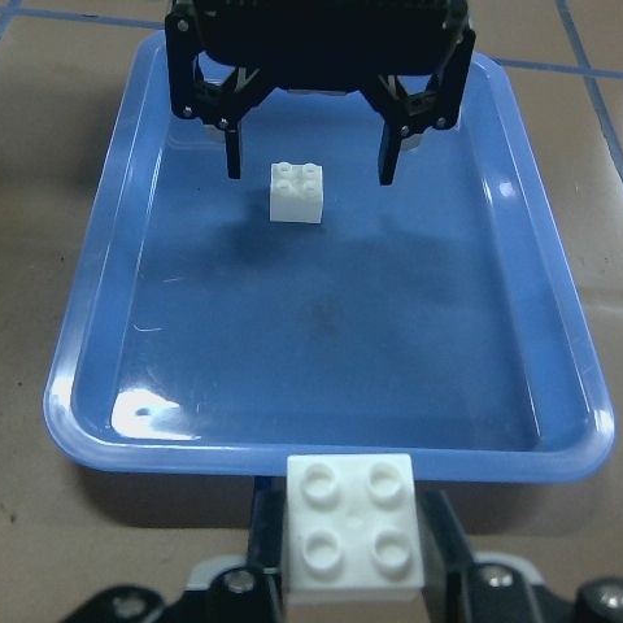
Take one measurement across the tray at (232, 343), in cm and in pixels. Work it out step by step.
Physical size ≈ 25.9 cm
Opposite edges: (83, 249), (566, 266)
Apparent size = √((566 - 83)² + (266 - 249)²) = 483 px
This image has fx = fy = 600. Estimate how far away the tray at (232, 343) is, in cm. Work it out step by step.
Distance = focal length · physical size / apparent size = 600 · 25.9 / 483 = 32.2 cm
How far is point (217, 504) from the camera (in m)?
0.275
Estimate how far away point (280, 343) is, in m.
0.326
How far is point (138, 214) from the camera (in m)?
0.361
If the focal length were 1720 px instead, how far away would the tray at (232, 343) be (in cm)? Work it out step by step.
Distance = focal length · physical size / apparent size = 1720 · 25.9 / 483 = 92.2 cm
